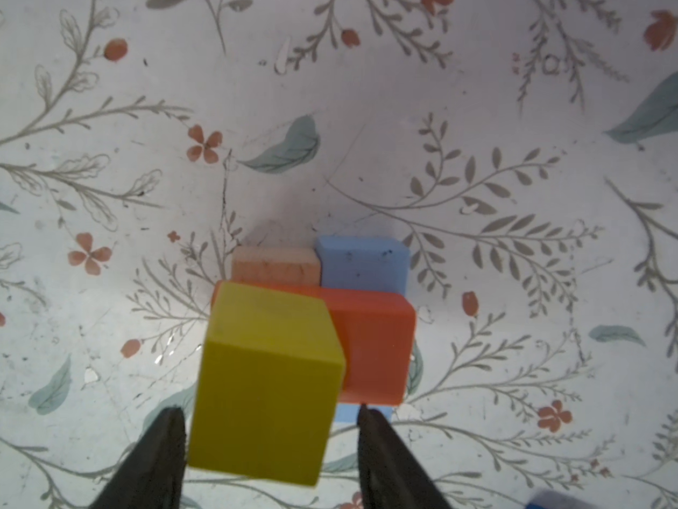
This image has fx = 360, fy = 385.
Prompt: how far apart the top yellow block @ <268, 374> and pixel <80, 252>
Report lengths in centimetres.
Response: about 8.9 cm

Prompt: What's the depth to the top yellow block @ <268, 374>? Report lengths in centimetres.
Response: about 7.3 cm

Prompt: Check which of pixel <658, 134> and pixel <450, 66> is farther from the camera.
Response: pixel <658, 134>

